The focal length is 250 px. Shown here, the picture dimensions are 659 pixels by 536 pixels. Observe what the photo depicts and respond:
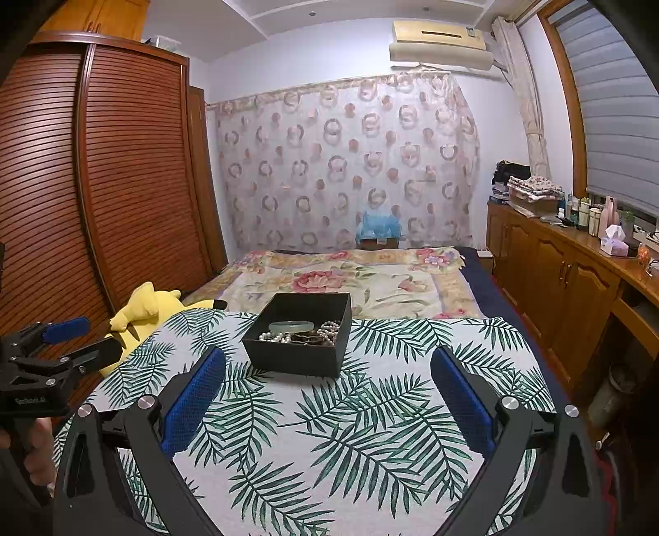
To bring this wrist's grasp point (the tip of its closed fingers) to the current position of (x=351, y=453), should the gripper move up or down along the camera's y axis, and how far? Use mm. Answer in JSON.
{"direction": "down", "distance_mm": 140}

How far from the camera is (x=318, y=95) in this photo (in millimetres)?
1747

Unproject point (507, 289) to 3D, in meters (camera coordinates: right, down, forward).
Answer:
(1.364, 0.084, 1.584)

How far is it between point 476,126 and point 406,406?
89.13 inches

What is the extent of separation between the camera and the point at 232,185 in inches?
86.52

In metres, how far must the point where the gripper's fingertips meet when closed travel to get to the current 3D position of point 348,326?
0.255

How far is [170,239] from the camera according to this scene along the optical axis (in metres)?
1.112

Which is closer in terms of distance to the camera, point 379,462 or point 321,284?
point 379,462

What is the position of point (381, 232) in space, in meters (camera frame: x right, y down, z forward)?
(0.442, -0.378, 2.045)

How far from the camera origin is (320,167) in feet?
6.594

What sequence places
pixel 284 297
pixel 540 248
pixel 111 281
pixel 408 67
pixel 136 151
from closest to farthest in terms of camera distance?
pixel 284 297 → pixel 111 281 → pixel 136 151 → pixel 540 248 → pixel 408 67

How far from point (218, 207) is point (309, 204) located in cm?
94.9

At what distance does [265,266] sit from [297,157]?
1.100 metres

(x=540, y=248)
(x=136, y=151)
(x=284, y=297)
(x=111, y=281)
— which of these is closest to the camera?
(x=284, y=297)

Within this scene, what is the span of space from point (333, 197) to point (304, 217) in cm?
31.6

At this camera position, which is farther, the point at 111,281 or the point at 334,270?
the point at 334,270

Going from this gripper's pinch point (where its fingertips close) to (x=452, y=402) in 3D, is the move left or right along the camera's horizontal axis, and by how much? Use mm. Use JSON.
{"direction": "right", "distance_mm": 50}

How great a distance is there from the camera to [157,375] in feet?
1.077

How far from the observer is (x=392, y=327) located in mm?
396

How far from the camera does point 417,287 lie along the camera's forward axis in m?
1.093

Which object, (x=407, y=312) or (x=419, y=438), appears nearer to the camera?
(x=419, y=438)

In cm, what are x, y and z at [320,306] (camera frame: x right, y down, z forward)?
(-1.3, 4.6, 41.3)

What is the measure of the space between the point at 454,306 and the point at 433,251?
607 millimetres

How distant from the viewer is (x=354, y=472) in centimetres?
19.1

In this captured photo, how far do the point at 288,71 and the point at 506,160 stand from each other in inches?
80.95

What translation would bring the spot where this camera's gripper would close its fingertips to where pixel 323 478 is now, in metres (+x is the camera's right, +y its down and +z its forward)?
(-0.005, 0.155, 0.059)

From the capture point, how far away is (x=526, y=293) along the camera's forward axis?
4.219 feet
